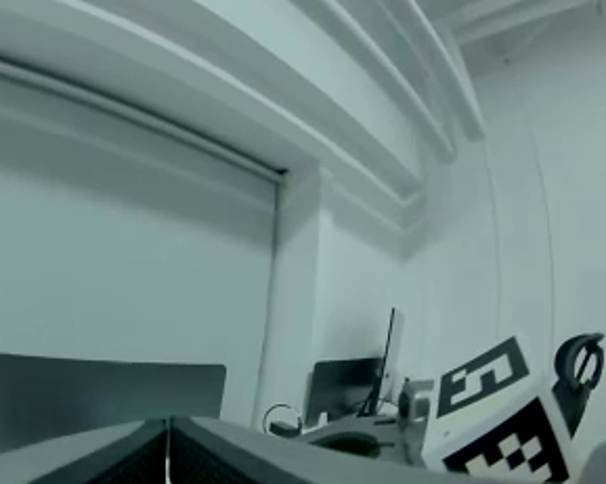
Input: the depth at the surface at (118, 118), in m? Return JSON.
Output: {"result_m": 0.9}
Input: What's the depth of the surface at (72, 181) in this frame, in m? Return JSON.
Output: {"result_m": 0.7}
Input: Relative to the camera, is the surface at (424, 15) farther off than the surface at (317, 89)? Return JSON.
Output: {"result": false}
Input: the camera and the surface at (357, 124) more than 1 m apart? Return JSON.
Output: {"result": true}
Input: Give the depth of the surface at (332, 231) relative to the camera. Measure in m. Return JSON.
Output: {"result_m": 1.4}
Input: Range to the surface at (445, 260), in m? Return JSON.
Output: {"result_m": 2.1}
